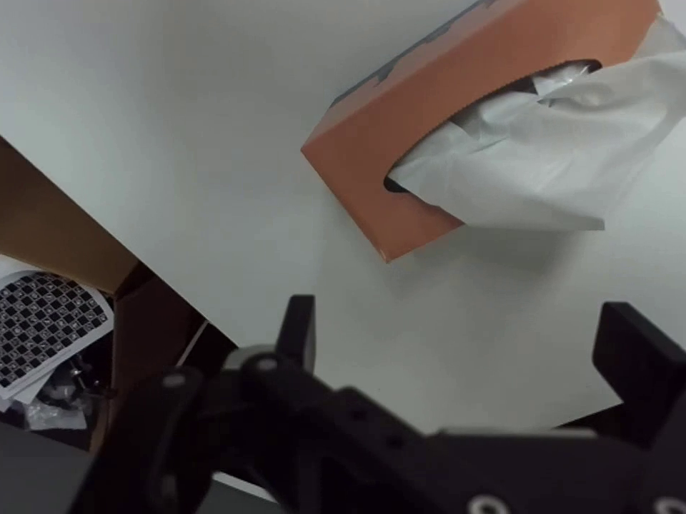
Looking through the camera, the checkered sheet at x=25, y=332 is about 113.0 cm away.
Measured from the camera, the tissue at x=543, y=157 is 30.0 cm away.
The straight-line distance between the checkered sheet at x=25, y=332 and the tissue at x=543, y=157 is 116.3 cm.
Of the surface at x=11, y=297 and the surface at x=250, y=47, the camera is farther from the surface at x=11, y=297.
